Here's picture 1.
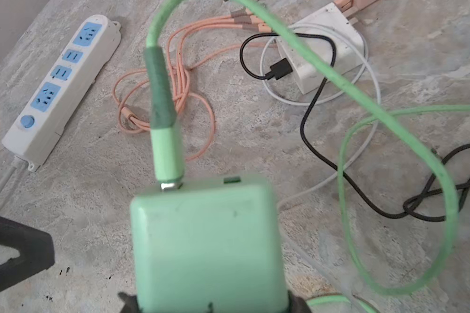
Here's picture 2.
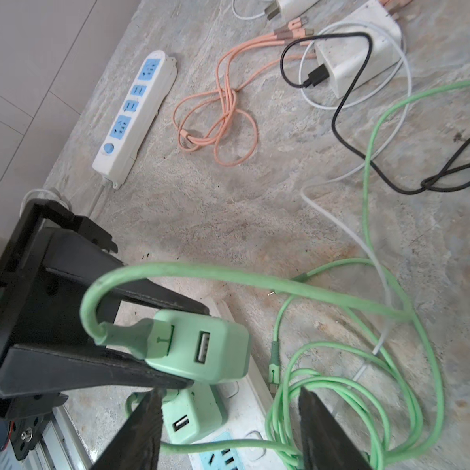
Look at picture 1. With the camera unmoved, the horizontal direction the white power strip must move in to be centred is right.
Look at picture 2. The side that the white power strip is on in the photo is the left.
